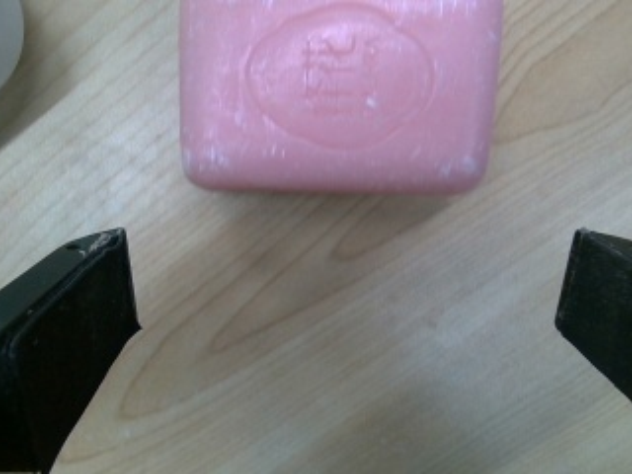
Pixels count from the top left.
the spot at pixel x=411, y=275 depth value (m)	0.136
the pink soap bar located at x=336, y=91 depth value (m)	0.096
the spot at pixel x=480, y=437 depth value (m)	0.145
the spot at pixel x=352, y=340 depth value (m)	0.139
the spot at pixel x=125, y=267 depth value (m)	0.083
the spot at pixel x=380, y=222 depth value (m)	0.133
